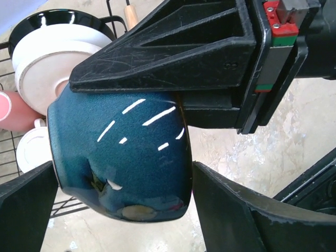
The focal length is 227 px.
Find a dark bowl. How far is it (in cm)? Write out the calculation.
Location: (120, 157)
Opposite edges: (51, 150), (191, 159)
Span in the image = √((191 - 51)² + (159 - 150)²) = 140 px
Physical span ≈ 7.2 cm
Distance from the camera = focal length × physical span / span in the image = 227 × 7.2 / 140 = 11.7 cm
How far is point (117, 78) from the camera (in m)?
0.104
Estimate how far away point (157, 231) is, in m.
0.494
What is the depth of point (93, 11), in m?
0.564
